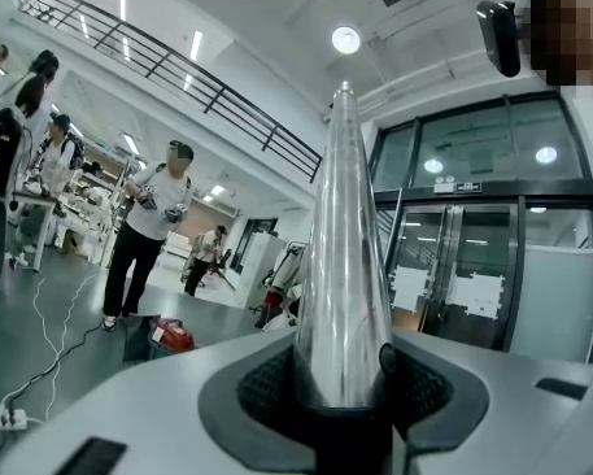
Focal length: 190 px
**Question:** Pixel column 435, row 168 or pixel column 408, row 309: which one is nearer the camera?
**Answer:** pixel column 408, row 309

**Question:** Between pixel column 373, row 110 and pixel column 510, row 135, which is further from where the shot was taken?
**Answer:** pixel column 373, row 110

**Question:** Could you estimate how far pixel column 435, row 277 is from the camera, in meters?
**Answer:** 2.08 metres

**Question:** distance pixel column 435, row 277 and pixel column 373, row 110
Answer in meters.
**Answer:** 3.75 metres

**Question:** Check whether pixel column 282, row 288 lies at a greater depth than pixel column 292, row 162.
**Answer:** no

